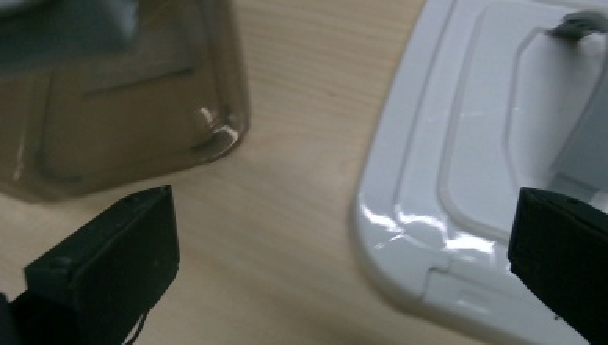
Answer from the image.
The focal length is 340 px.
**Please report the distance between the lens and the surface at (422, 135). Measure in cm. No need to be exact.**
Measured from the camera, the surface at (422, 135) is 17 cm away.

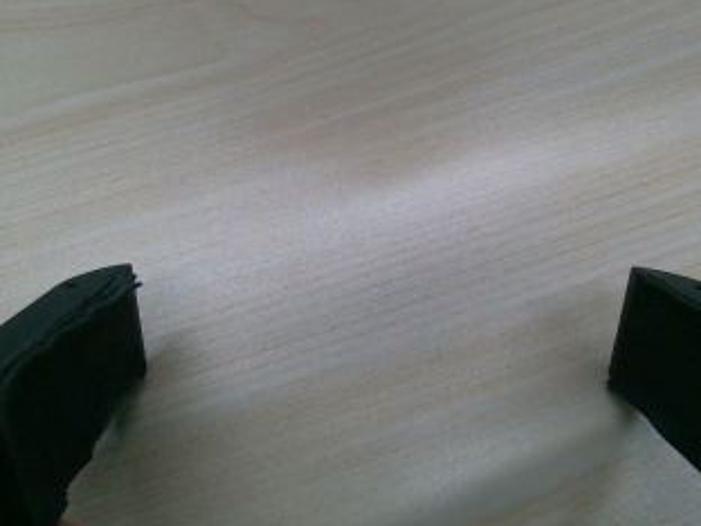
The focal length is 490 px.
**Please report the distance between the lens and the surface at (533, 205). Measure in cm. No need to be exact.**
Measured from the camera, the surface at (533, 205) is 12 cm away.

